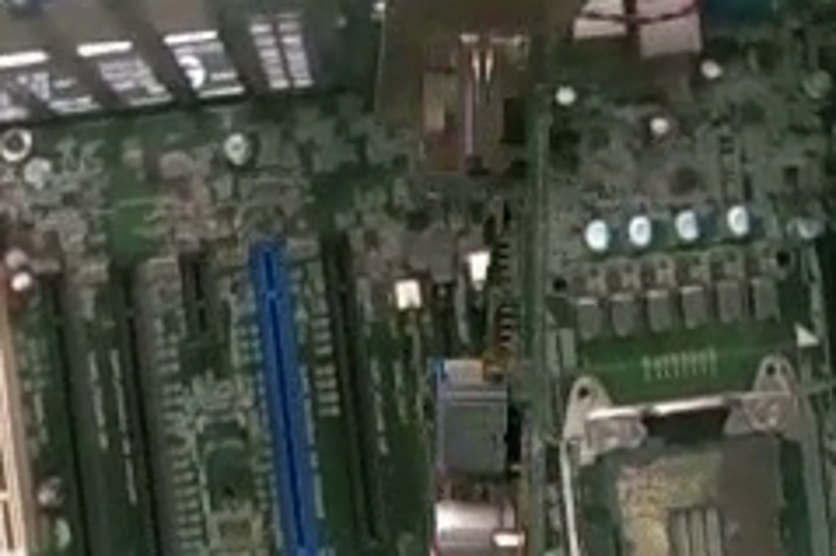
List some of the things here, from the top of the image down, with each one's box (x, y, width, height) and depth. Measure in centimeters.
1. black memory slot: [322, 231, 66, 315]; 39.7 cm
2. black memory slot: [178, 248, 49, 119]; 39.6 cm

